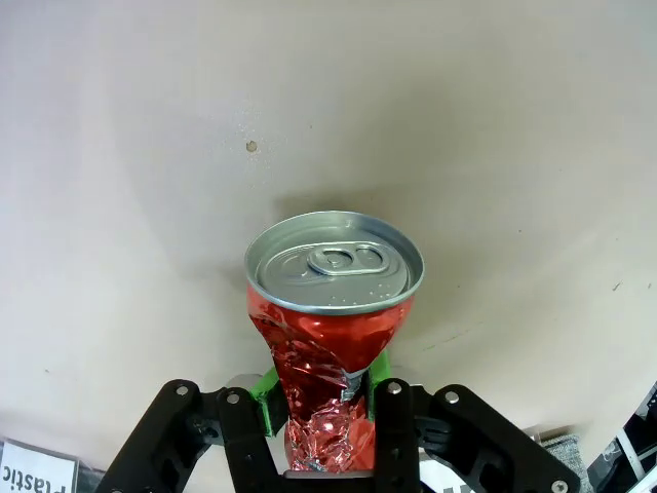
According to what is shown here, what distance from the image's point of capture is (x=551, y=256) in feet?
0.487

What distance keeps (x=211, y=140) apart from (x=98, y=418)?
21.1 cm

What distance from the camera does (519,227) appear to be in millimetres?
140

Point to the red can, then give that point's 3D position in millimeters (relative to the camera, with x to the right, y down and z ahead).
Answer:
(333, 329), at (1, 21, 102)

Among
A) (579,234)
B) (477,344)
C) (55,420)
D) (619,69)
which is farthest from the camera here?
(55,420)

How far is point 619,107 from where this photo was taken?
0.368 feet

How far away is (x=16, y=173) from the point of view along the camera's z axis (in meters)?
0.118

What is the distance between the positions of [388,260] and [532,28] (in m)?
0.097

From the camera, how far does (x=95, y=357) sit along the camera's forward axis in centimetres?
17.3

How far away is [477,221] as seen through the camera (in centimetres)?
13.8

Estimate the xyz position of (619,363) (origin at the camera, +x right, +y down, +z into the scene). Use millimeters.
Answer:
(206, 78, 198)

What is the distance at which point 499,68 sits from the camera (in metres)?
0.108

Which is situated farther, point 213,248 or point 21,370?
point 21,370

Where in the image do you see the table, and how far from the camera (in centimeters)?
(155, 155), 12.0 centimeters

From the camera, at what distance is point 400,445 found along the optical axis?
84 millimetres

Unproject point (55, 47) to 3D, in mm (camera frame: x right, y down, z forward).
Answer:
(-100, -75, 95)

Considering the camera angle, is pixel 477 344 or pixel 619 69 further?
pixel 477 344

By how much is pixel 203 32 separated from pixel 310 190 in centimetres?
6.6

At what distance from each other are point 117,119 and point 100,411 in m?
0.192
